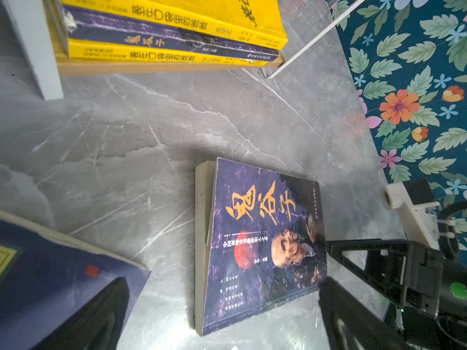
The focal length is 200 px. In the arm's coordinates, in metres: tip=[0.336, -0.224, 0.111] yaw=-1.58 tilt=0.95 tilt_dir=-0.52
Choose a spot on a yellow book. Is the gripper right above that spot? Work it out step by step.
Yellow book: pixel (247, 21)
Where the gripper would land: (159, 272)
Gap right in the image ≈ 0.032 m
Gap up in the image ≈ 0.207 m
Image right, in the arm's axes = (cos(yaw), sin(yaw)) = (cos(-1.58), sin(-1.58)) = (-0.009, -1.000)
Image up, in the arm's axes = (-sin(yaw), cos(yaw)) = (1.000, -0.009)
Move = gap right · image right + gap up · image up = 0.032 · (-0.009, -1.000) + 0.207 · (1.000, -0.009) = (0.207, -0.034) m
Target = tip + move = (0.336, -0.224) + (0.207, -0.034) = (0.543, -0.258) m
Distance to move = √(0.207² + (-0.034)²) = 0.210 m
Lined up (within 0.02 m)? 0.210 ≥ 0.02, so no
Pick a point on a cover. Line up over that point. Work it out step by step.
Cover: pixel (268, 243)
Where the gripper would land: (159, 272)
Gap right in the image ≈ 0.119 m
Gap up in the image ≈ 0.022 m
Image right, in the arm's axes = (cos(yaw), sin(yaw)) = (cos(-1.58), sin(-1.58)) = (-0.009, -1.000)
Image up, in the arm's axes = (-sin(yaw), cos(yaw)) = (1.000, -0.009)
Move = gap right · image right + gap up · image up = 0.119 · (-0.009, -1.000) + 0.022 · (1.000, -0.009) = (0.021, -0.119) m
Target = tip + move = (0.336, -0.224) + (0.021, -0.119) = (0.357, -0.343) m
Distance to move = √(0.021² + (-0.119)²) = 0.121 m
Lined up before the move (within 0.02 m)? 0.121 ≥ 0.02, so no
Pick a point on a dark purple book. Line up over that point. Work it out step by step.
Dark purple book: pixel (87, 24)
Where the gripper would land: (159, 272)
Gap right in the image ≈ -0.079 m
Gap up in the image ≈ 0.134 m
Image right, in the arm's axes = (cos(yaw), sin(yaw)) = (cos(-1.58), sin(-1.58)) = (-0.009, -1.000)
Image up, in the arm's axes = (-sin(yaw), cos(yaw)) = (1.000, -0.009)
Move = gap right · image right + gap up · image up = -0.079 · (-0.009, -1.000) + 0.134 · (1.000, -0.009) = (0.135, 0.078) m
Target = tip + move = (0.336, -0.224) + (0.135, 0.078) = (0.471, -0.146) m
Distance to move = √(0.135² + 0.078²) = 0.156 m
Lined up before the move (within 0.02 m)? 0.156 ≥ 0.02, so no
